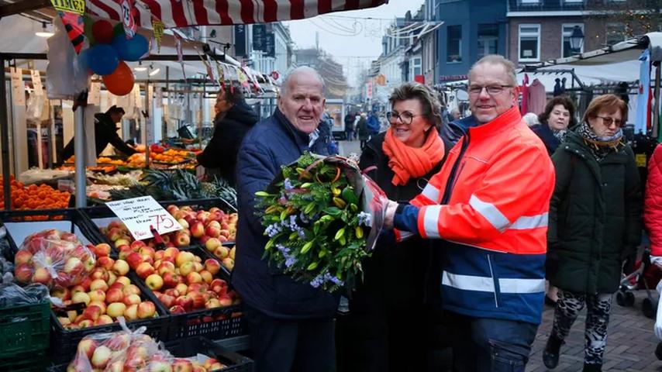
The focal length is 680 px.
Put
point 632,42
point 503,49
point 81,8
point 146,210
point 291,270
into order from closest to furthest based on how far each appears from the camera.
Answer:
point 291,270, point 81,8, point 146,210, point 632,42, point 503,49

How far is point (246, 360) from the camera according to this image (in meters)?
2.73

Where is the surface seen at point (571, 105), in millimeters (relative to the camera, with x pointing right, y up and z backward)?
(2615, 880, -7348)

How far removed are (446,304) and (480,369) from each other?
321 mm

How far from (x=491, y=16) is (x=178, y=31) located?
3746 centimetres

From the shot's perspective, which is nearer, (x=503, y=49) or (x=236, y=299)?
(x=236, y=299)

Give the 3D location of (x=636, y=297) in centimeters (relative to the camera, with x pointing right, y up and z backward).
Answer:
(323, -118, -715)

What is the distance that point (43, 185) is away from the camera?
314 inches

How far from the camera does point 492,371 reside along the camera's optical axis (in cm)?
287

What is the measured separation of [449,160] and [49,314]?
6.17 feet

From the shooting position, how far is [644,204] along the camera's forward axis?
480 cm

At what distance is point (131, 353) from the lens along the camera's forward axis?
266 centimetres

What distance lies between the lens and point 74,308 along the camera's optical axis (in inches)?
122

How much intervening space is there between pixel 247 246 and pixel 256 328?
0.40 metres

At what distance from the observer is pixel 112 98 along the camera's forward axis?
12.6 meters

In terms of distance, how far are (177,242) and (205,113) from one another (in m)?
22.6

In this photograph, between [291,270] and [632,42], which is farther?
[632,42]

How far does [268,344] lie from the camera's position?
305 centimetres

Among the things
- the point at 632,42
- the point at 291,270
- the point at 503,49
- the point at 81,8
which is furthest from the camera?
the point at 503,49

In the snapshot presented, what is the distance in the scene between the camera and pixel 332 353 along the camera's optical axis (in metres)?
3.31

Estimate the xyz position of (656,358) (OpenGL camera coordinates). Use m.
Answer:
(2.58, -1.37, -5.37)

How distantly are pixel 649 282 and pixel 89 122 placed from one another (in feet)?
16.9

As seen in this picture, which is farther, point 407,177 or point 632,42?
point 632,42
